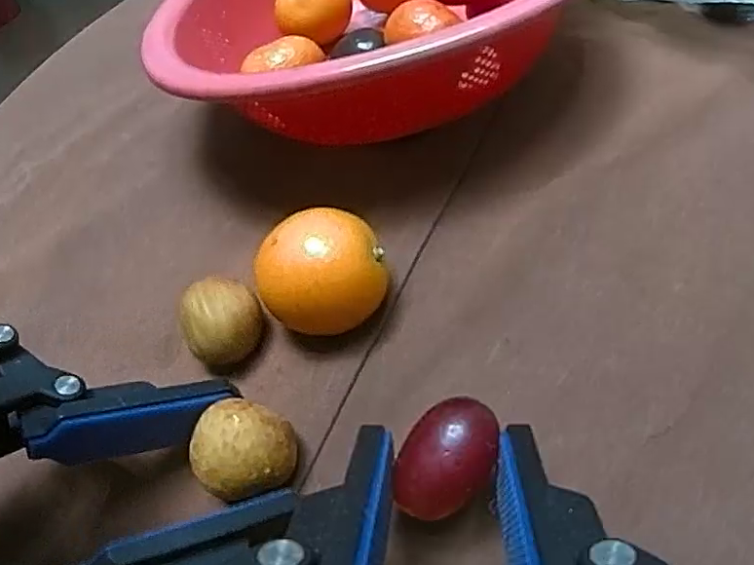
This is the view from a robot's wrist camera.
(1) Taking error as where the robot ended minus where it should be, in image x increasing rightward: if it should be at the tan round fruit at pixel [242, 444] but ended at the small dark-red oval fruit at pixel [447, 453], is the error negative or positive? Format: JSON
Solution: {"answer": "positive"}
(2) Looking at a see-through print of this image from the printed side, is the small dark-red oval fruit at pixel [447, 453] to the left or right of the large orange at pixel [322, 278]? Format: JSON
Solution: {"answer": "right"}
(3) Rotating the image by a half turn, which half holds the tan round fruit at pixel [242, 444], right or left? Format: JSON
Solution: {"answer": "right"}
